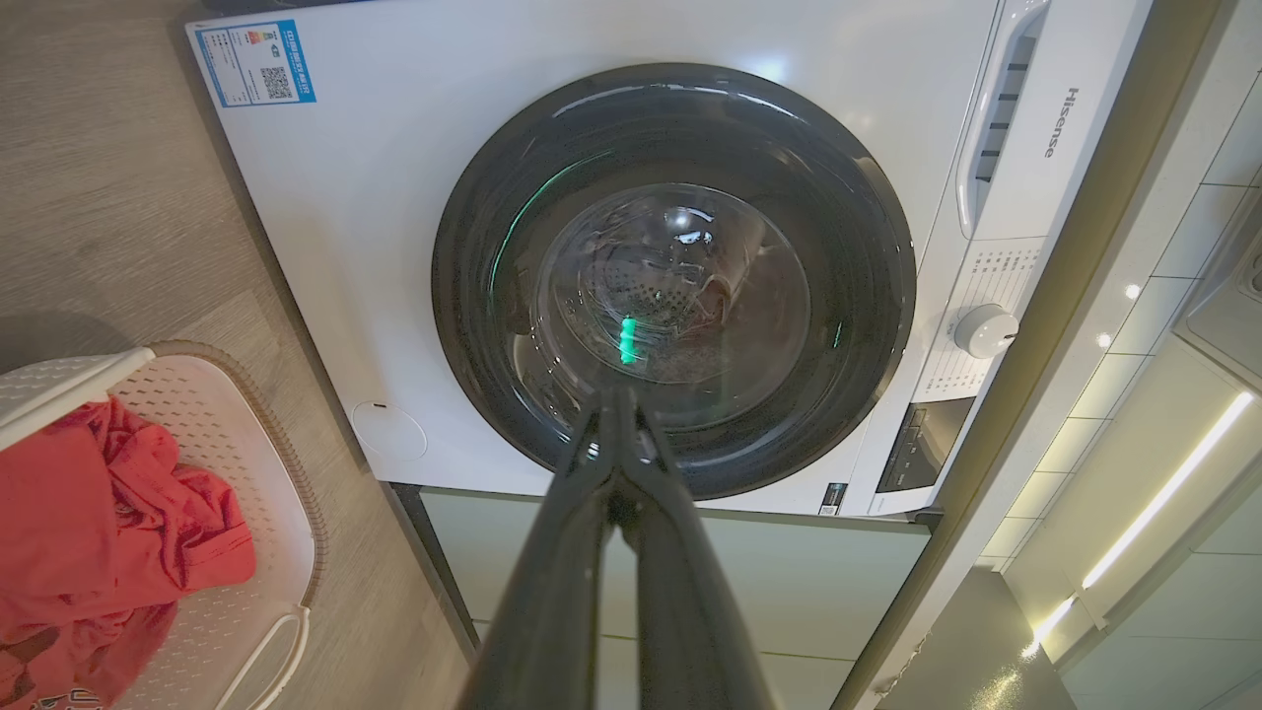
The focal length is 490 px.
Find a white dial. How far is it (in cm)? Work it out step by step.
Pixel: (985, 329)
Edges: (968, 353), (1002, 307)
Size in the image = sqrt((1002 - 968)^2 + (353 - 307)^2) = 57 px
True size: about 5.3 cm
Distance = focal length * true size / size in the image = 490 * 5.3 / 57 = 45.6 cm
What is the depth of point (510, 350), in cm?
53.3
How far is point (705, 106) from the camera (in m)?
0.372
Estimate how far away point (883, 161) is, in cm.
40.0
